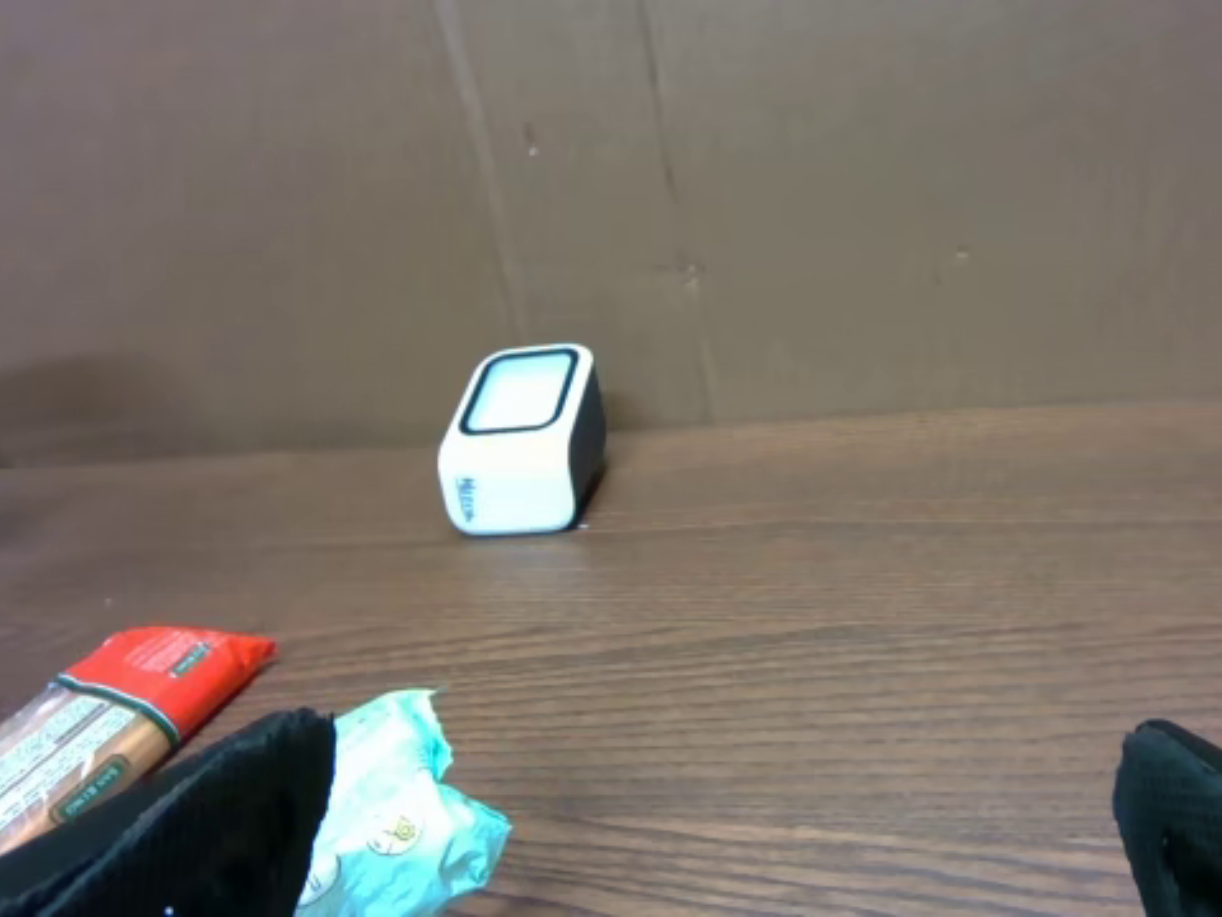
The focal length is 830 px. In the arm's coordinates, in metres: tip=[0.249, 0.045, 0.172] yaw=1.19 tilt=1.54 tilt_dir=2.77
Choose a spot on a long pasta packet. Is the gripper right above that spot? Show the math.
Long pasta packet: at (126, 704)
Spot straight below the gripper: below the picture
Error right in the picture ≈ -0.305 m
Error up in the picture ≈ 0.216 m
Picture right, in the arm's axes = (cos(yaw), sin(yaw)) = (cos(1.19), sin(1.19)) = (0.372, 0.928)
Picture up, in the arm's axes = (-sin(yaw), cos(yaw)) = (-0.928, 0.372)
Move = error right · picture right + error up · picture up = -0.305 · (0.372, 0.928) + 0.216 · (-0.928, 0.372) = (-0.314, -0.203) m
Goal = tip + move = (0.249, 0.045) + (-0.314, -0.203) = (-0.065, -0.158) m
Length of the move = √((-0.314)² + (-0.203)²) = 0.374 m
Lined up (within 0.02 m)? 0.374 ≥ 0.02, so no
